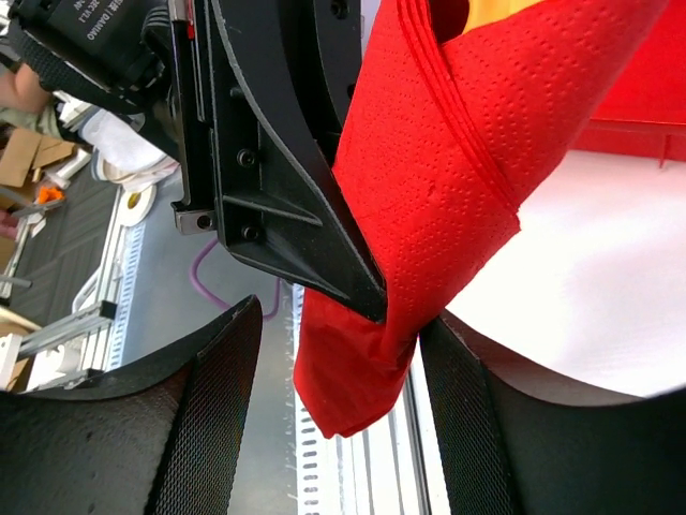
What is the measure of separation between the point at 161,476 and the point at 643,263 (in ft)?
1.263

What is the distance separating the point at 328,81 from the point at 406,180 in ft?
0.225

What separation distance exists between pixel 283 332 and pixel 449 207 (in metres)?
0.435

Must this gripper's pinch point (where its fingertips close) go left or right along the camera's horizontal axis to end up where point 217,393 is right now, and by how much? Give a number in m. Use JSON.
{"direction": "left", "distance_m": 0.027}

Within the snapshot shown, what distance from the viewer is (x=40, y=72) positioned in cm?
19.2

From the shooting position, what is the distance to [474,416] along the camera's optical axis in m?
0.085

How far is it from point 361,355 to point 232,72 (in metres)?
0.106

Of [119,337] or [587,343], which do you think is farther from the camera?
[119,337]

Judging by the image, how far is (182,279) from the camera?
2.142 feet

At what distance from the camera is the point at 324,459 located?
0.417m

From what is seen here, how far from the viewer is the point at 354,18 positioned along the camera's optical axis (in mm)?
156

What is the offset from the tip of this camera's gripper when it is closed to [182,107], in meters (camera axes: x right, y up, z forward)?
(-0.059, 0.075, 0.009)

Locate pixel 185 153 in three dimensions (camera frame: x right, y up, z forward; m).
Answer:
(-0.062, 0.041, 0.164)

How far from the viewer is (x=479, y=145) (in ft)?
0.285

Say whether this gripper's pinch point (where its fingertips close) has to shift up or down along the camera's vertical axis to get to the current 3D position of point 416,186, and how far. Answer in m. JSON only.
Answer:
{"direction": "up", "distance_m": 0.035}

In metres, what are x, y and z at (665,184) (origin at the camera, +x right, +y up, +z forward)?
(0.272, 0.062, 0.352)

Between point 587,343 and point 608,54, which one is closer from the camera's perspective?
point 608,54

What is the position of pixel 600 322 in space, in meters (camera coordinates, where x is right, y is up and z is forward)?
(0.208, -0.053, 0.338)

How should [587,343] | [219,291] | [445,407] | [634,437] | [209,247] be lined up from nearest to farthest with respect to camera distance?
[634,437] < [445,407] < [587,343] < [219,291] < [209,247]

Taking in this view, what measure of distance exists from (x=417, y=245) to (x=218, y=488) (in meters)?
0.076

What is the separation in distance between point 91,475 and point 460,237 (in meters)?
0.083

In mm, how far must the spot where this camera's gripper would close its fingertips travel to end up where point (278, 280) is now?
403

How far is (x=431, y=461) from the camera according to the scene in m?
0.365

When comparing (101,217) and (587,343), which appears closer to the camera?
(587,343)

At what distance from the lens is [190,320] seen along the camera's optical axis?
0.606m

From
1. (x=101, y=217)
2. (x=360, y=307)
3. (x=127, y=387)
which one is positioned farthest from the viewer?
(x=101, y=217)

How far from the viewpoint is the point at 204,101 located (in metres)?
0.150
